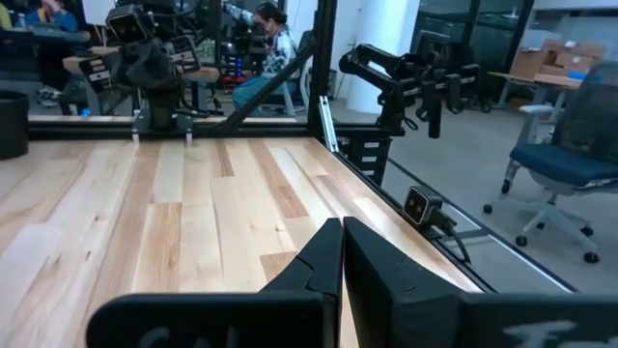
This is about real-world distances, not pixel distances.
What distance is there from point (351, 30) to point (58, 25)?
3184 mm

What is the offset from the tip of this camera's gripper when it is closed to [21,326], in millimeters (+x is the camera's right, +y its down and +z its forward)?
(-249, 104, 146)

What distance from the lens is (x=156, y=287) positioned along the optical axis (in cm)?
30.9

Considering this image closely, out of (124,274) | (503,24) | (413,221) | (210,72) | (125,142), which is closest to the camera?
(124,274)

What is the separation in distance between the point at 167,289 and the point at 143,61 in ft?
1.183

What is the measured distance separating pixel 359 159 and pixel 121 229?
67.2cm

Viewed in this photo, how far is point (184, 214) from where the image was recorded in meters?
0.433

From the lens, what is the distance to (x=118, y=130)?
0.679 meters

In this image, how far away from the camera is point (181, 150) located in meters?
0.646

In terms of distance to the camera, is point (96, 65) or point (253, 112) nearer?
point (96, 65)

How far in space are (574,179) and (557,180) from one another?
0.245 feet

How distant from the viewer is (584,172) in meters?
1.574

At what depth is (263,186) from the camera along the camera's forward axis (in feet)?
1.764

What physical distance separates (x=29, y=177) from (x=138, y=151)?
0.576ft

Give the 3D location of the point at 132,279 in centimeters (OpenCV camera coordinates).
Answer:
(-18.1, 10.4, 31.3)

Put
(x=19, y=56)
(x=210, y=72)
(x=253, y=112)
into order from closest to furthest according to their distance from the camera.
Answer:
(x=253, y=112), (x=210, y=72), (x=19, y=56)

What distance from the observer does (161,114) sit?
686mm

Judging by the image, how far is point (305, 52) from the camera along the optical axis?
2.463ft

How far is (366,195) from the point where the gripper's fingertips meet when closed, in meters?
0.445

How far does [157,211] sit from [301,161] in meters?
0.308

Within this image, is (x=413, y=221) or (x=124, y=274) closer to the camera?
(x=124, y=274)

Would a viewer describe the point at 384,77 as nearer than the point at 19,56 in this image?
Yes

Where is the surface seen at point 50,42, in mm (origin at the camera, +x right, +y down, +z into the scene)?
(-2504, -1295, 2967)

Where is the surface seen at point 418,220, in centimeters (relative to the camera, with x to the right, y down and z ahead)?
(15.6, 6.4, 45.5)

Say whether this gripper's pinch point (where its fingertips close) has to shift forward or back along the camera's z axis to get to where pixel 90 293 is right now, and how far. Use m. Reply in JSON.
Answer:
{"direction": "forward", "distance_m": 0.183}

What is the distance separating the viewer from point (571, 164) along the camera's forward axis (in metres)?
1.669

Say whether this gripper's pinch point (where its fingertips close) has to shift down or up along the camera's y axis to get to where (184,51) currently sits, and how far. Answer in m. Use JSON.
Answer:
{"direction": "up", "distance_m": 0.233}
